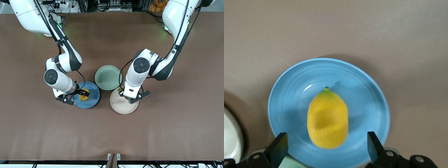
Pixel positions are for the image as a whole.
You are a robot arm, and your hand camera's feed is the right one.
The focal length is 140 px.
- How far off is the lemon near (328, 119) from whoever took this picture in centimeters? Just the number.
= 17.5
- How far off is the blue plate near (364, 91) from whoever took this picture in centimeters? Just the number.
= 21.2
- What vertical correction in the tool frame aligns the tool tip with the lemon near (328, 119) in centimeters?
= up by 1.3
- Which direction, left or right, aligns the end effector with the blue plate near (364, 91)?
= right
